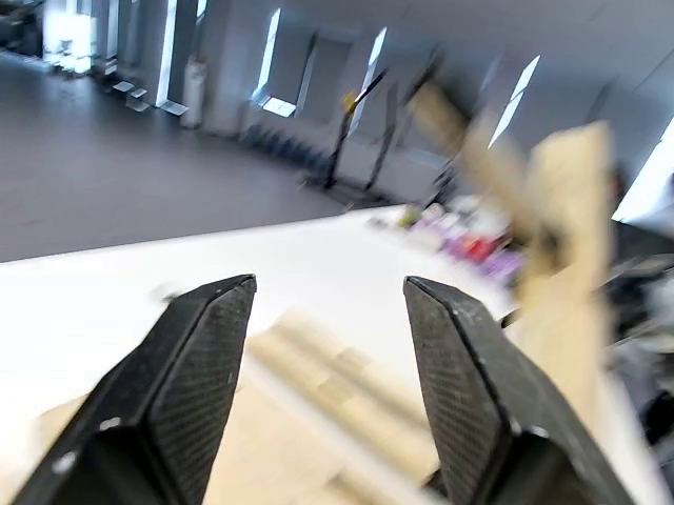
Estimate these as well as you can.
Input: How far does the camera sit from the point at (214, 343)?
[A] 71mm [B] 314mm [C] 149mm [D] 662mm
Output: A
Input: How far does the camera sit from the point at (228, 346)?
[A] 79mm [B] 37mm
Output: A
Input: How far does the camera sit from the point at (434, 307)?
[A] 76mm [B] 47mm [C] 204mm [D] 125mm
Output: A
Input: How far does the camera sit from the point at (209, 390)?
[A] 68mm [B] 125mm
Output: A
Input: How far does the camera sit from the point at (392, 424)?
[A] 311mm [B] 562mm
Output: A
